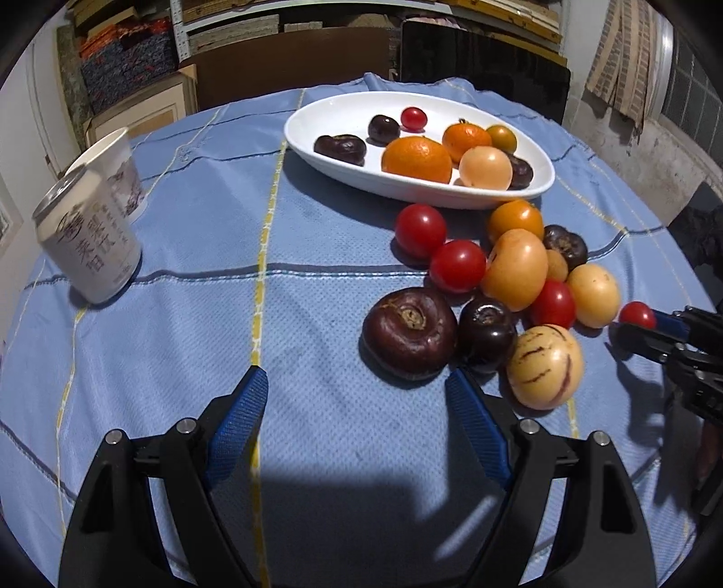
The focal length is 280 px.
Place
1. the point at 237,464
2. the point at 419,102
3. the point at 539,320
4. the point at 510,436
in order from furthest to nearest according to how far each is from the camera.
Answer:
the point at 419,102
the point at 539,320
the point at 237,464
the point at 510,436

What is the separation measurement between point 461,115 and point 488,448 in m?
0.360

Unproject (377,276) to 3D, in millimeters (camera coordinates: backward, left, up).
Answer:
(-153, -11, 12)

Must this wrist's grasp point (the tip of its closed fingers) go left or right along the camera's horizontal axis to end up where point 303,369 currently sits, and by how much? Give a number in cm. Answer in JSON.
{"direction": "left", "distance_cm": 2.5}

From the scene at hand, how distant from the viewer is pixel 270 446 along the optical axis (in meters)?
0.103

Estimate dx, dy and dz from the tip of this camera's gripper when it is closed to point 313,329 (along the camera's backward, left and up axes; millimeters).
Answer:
(-5, 21, 19)

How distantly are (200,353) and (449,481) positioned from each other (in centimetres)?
13.3

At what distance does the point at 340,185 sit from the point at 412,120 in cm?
13.4

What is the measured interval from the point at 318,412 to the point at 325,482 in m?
0.031

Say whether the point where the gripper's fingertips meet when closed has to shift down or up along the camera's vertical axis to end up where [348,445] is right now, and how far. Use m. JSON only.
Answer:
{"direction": "down", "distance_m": 0.027}

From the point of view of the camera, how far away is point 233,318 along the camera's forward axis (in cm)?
13.8

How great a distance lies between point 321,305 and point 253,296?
1.53 inches

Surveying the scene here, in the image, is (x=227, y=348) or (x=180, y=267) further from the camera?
(x=180, y=267)

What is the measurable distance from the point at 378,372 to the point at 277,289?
2.77 inches

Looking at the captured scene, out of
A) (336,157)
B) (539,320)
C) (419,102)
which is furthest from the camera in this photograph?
(419,102)

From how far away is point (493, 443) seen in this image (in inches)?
2.71

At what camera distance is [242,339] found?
132 mm

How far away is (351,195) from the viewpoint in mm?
196

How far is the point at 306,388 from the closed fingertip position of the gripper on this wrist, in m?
0.026

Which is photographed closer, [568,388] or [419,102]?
[568,388]

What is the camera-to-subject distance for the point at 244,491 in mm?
90

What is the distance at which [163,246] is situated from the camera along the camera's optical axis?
0.171 m

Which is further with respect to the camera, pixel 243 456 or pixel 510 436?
pixel 243 456

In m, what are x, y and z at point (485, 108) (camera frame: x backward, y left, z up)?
(-0.383, -0.235, 0.347)

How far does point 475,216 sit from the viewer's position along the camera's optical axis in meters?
0.187

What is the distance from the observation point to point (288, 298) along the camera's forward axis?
5.70 inches

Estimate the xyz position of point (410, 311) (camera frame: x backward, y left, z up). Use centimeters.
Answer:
(-11.7, -2.3, -0.6)
